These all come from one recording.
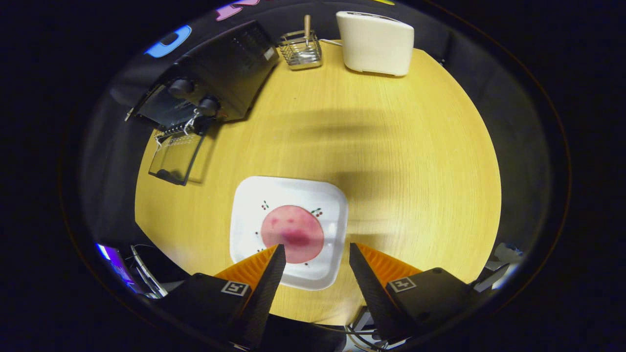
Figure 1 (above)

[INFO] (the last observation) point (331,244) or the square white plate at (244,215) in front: Point (331,244)
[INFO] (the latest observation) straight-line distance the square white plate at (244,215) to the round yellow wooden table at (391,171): 21 cm
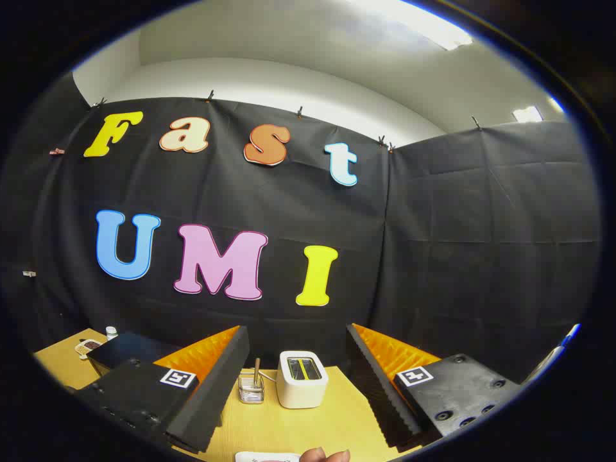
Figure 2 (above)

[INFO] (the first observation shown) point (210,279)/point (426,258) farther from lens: Point (426,258)
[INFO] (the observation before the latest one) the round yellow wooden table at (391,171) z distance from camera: 18 cm
